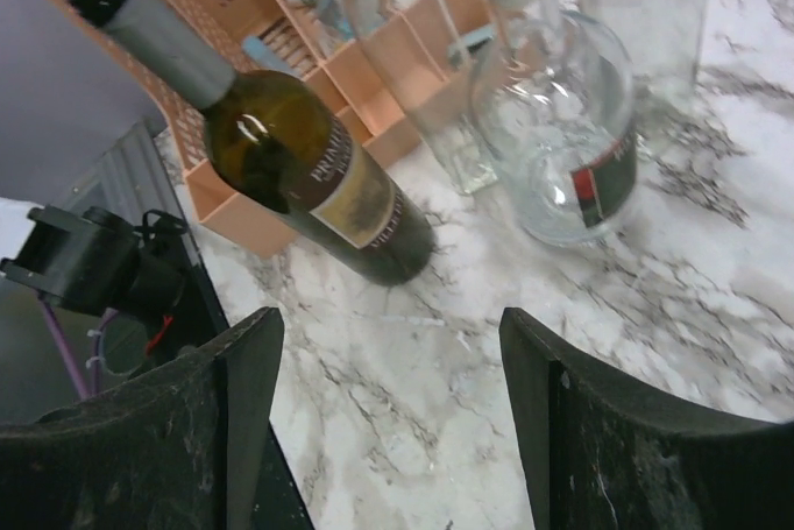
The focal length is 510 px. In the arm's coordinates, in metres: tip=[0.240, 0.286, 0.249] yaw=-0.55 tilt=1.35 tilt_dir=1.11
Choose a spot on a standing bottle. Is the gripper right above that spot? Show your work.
Standing bottle: at (344, 192)
Where the gripper would land: (537, 420)
Gap right in the picture ≈ -0.078 m
Gap up in the picture ≈ 0.119 m
Picture right, in the arm's axes = (cos(yaw), sin(yaw)) = (cos(-0.55), sin(-0.55)) = (0.853, -0.523)
Picture up, in the arm's axes = (-sin(yaw), cos(yaw)) = (0.523, 0.853)
Move = gap right × picture right + gap up × picture up = -0.078 × (0.853, -0.523) + 0.119 × (0.523, 0.853) = (-0.004, 0.142) m
New position = tip + move = (0.240, 0.286) + (-0.004, 0.142) = (0.236, 0.428) m
Distance to move = √((-0.004)² + 0.142²) = 0.142 m
Lined up (within 0.02 m)? 0.142 ≥ 0.02, so no
